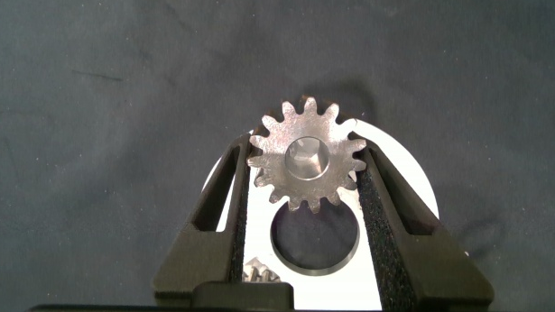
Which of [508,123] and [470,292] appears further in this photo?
[508,123]

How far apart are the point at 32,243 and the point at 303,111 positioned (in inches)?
7.77

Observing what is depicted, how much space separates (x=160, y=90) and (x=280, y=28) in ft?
0.249

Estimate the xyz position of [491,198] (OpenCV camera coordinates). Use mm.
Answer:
(121, 24, 165)

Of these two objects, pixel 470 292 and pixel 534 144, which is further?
pixel 534 144

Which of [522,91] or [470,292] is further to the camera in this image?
[522,91]

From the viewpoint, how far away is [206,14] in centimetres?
15.9

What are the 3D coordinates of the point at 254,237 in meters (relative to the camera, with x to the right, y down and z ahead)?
(-0.013, 0.047, 0.168)

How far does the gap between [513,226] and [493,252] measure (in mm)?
19

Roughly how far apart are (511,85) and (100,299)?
0.275 metres

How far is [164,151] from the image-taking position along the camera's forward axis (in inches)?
6.72

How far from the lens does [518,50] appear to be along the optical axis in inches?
6.04

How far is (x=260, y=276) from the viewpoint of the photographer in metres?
0.170

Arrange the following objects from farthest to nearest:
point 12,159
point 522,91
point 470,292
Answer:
point 12,159
point 522,91
point 470,292

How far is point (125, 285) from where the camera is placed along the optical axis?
0.605 feet

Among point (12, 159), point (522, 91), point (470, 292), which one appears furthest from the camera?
point (12, 159)

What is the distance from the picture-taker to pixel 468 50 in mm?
155

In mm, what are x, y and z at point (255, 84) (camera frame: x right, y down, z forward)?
(-12, -40, 163)

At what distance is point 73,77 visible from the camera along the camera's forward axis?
0.552 ft

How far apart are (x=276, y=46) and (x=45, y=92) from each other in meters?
0.139

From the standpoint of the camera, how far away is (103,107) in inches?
6.67

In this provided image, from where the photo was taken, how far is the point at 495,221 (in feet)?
0.547

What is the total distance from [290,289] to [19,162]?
200 millimetres
